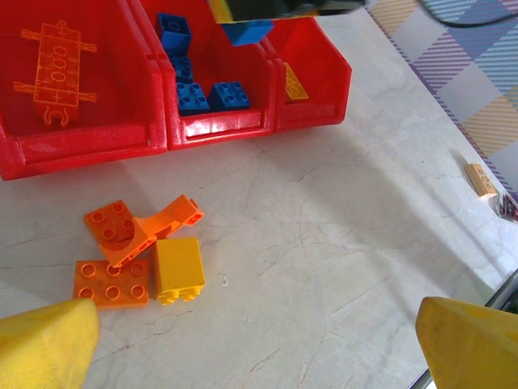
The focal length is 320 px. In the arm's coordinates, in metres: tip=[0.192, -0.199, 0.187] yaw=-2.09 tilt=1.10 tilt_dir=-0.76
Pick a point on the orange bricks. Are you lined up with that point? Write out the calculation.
Orange bricks: at (111, 279)
Spot straight below the gripper: (150, 369)
Offset right in the picture ≈ -0.040 m
Offset up in the picture ≈ 0.051 m
Picture right, in the arm's axes = (cos(yaw), sin(yaw)) = (cos(-2.09), sin(-2.09)) = (-0.496, -0.868)
Picture up, in the arm's axes = (-sin(yaw), cos(yaw)) = (0.868, -0.496)
Move = offset right × picture right + offset up × picture up = -0.040 × (-0.496, -0.868) + 0.051 × (0.868, -0.496) = (0.064, 0.009) m
Target = tip + move = (0.192, -0.199) + (0.064, 0.009) = (0.256, -0.190) m
Distance to move = √(0.064² + 0.009²) = 0.065 m
Lined up (within 0.02 m)? 0.065 ≥ 0.02, so no
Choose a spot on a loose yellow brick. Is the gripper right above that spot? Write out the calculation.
Loose yellow brick: at (178, 267)
Spot straight below the gripper: (150, 369)
Offset right in the picture ≈ 0.003 m
Offset up in the picture ≈ 0.063 m
Picture right, in the arm's axes = (cos(yaw), sin(yaw)) = (cos(-2.09), sin(-2.09)) = (-0.496, -0.868)
Picture up, in the arm's axes = (-sin(yaw), cos(yaw)) = (0.868, -0.496)
Move = offset right × picture right + offset up × picture up = 0.003 × (-0.496, -0.868) + 0.063 × (0.868, -0.496) = (0.053, -0.034) m
Target = tip + move = (0.192, -0.199) + (0.053, -0.034) = (0.245, -0.233) m
Distance to move = √(0.053² + (-0.034)²) = 0.063 m
Lined up (within 0.02 m)? 0.063 ≥ 0.02, so no
